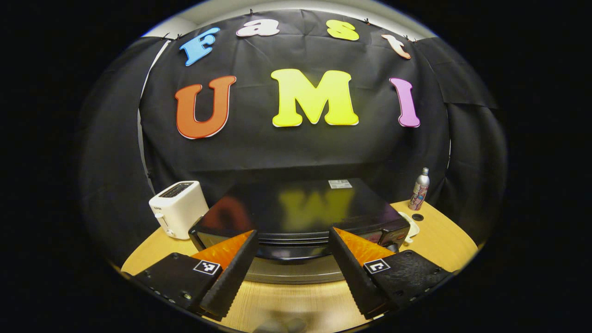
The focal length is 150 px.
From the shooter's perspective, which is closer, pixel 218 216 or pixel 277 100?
pixel 218 216

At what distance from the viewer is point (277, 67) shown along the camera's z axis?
44.3cm

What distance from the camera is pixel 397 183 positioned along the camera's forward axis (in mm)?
583

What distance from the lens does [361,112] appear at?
50.5cm

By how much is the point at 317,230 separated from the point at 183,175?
621mm

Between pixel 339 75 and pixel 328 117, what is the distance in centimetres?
22.9

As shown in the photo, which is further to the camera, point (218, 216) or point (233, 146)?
point (233, 146)

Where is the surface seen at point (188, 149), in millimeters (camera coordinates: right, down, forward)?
(-445, -99, 488)

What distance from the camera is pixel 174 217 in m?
0.284

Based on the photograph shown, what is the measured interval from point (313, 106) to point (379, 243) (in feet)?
1.685

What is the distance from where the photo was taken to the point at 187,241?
0.995 feet

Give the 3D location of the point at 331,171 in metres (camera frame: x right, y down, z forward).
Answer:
(0.135, 0.003, 0.547)

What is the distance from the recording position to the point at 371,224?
0.157 metres

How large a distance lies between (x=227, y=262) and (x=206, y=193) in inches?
22.26

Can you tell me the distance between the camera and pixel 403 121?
505 mm

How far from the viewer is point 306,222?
17.6 cm

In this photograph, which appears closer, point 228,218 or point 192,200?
point 228,218

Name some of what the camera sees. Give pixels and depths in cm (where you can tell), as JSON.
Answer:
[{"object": "white toaster", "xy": [178, 208], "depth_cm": 30.4}, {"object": "grey band", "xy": [291, 274]}, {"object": "metal bottle", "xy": [420, 189], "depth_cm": 37.5}, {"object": "black electric oven", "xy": [296, 208], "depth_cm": 21.2}]
